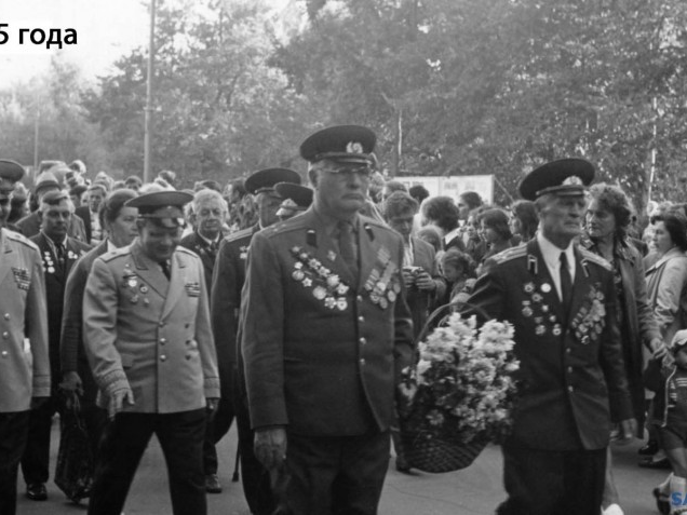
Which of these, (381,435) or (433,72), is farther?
(433,72)

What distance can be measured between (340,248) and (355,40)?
37.9 m

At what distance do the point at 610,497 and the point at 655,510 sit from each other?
1.26 metres

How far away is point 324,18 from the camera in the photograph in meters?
44.6

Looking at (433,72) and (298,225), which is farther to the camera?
(433,72)

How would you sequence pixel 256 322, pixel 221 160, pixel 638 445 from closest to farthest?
pixel 256 322
pixel 638 445
pixel 221 160

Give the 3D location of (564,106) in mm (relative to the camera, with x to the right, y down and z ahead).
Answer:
(5816, -3983, 34571)

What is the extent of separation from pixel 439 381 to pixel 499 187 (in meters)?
32.3

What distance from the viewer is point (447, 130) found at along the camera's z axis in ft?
126

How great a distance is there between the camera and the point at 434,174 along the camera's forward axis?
41353 millimetres

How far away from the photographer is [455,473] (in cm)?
1021

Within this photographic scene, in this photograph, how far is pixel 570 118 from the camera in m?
34.8

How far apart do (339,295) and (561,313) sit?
1.20 meters

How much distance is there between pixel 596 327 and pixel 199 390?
7.20ft

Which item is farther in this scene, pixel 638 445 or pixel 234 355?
pixel 638 445

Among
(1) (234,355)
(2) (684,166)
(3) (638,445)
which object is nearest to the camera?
(1) (234,355)

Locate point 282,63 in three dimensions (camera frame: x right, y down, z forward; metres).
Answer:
(-2.22, -7.06, 47.46)

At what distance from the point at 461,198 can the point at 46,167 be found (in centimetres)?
552

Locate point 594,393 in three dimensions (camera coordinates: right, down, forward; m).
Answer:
(1.18, 0.64, 6.16)

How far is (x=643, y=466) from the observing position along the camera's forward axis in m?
10.7

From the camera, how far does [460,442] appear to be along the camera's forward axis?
18.2ft

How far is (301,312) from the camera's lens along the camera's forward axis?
18.2 ft

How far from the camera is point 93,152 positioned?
66740 millimetres
